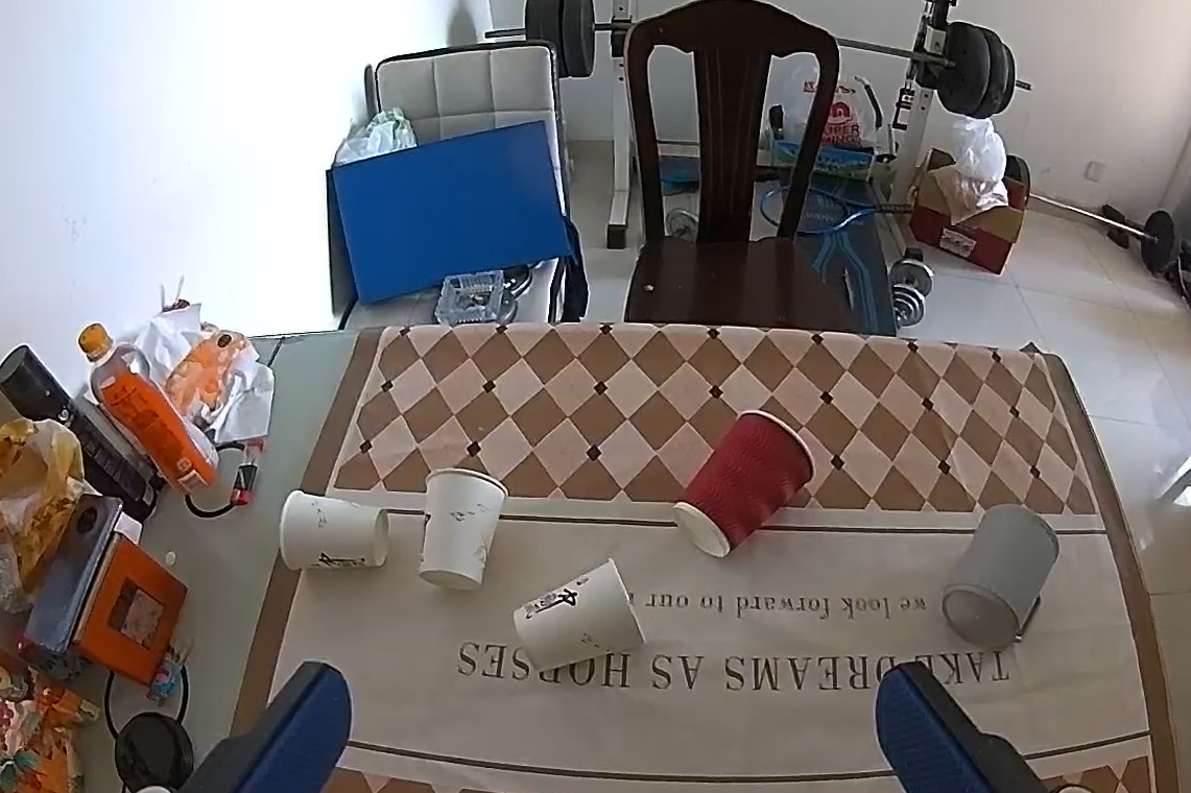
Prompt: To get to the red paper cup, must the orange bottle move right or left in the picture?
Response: Right

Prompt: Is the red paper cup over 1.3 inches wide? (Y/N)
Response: Y

